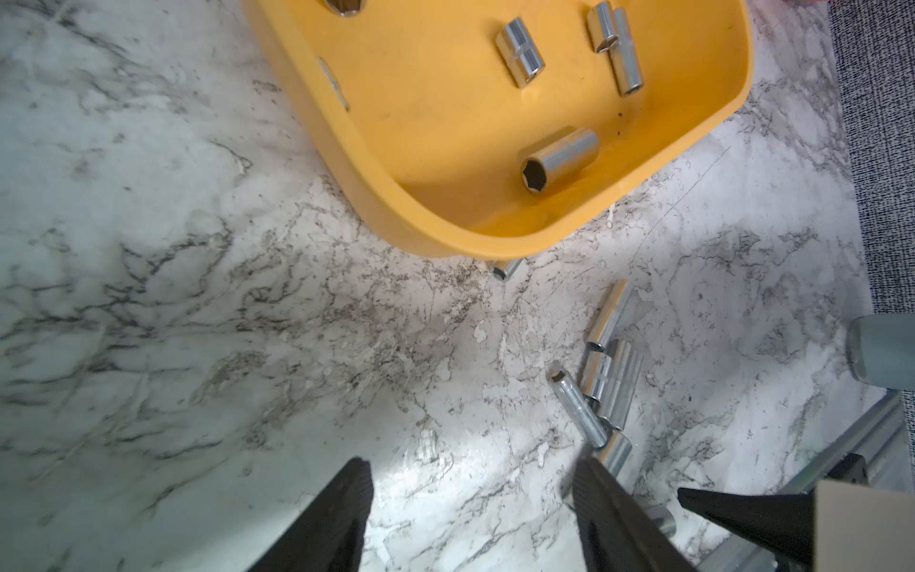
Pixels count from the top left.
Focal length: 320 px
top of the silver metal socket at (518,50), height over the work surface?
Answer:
0.016 metres
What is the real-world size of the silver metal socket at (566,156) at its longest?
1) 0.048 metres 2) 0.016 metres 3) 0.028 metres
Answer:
1
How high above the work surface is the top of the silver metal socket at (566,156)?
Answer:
0.020 metres
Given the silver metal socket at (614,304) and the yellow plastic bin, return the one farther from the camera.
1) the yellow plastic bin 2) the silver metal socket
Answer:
2
